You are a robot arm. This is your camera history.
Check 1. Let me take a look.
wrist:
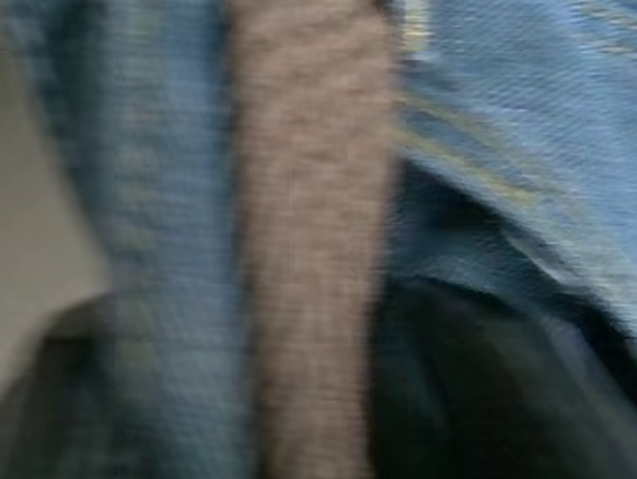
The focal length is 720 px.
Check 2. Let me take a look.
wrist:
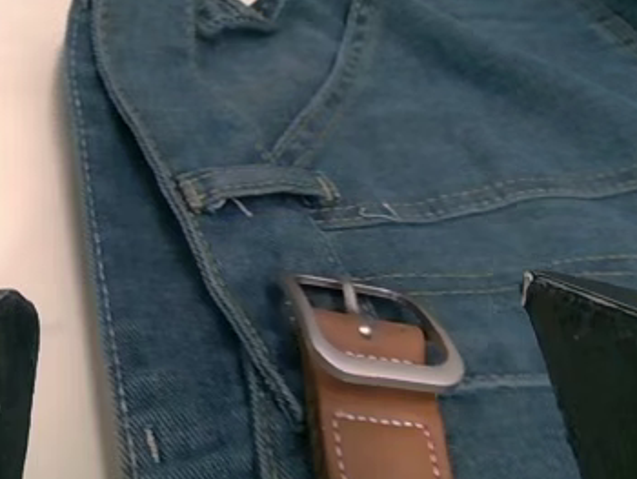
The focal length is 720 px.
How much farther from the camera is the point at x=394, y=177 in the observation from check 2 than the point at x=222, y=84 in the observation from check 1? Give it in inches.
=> 7.0 in
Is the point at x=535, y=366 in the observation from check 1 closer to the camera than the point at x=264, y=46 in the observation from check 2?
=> yes
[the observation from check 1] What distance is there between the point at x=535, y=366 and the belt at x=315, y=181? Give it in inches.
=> 1.1 in
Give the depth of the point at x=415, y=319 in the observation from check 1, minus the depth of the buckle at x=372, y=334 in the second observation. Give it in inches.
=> -3.9 in
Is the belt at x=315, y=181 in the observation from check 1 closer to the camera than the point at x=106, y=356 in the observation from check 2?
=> yes
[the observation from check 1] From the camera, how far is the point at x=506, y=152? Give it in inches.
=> 3.8 in
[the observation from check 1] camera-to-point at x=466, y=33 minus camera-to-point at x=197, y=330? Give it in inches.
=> 1.5 in
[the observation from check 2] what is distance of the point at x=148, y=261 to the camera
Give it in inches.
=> 7.4 in
